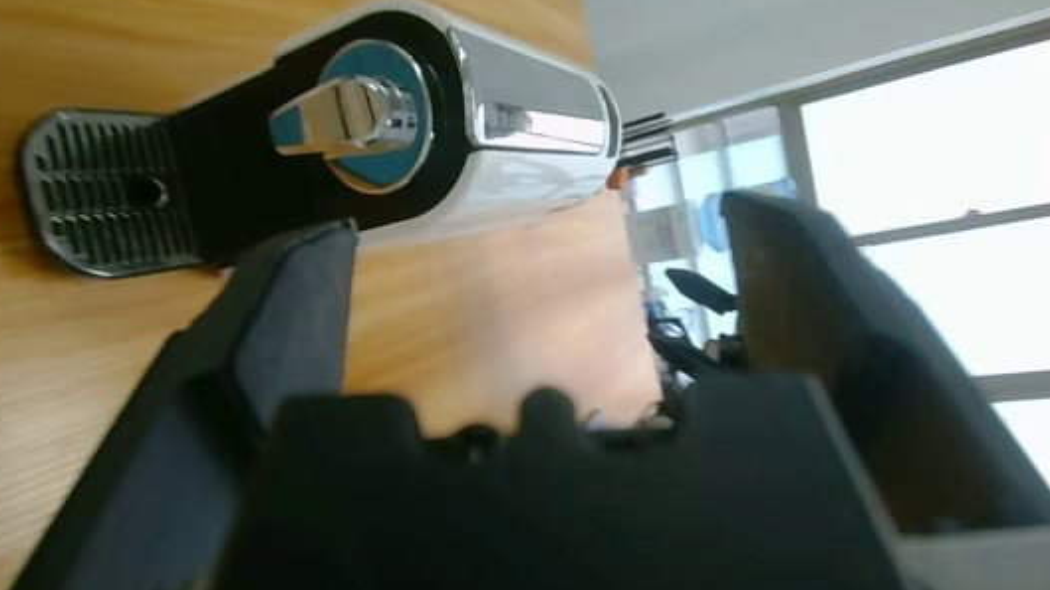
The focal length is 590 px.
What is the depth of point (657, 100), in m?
2.370
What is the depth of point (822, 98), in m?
2.323
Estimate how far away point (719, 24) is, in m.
2.226
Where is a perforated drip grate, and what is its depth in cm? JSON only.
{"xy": [98, 169], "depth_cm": 28.8}
